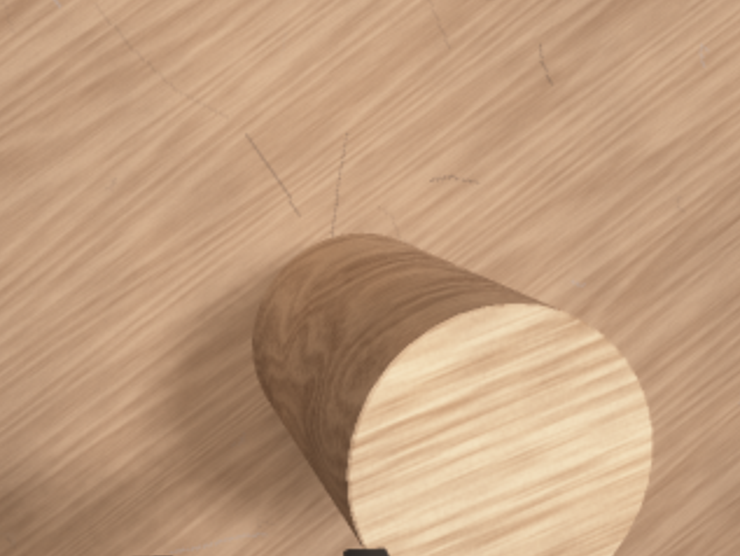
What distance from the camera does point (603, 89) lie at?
0.828 feet

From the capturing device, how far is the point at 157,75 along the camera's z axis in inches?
8.52

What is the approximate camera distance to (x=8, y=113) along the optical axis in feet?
0.68

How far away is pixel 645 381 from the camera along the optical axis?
0.894 ft

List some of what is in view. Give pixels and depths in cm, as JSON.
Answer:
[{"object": "cylinder", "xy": [456, 421], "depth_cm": 16.1}]

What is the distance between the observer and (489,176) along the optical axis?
0.25 m

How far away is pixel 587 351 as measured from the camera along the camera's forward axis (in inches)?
6.53

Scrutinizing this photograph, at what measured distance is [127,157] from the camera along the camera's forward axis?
0.715 feet
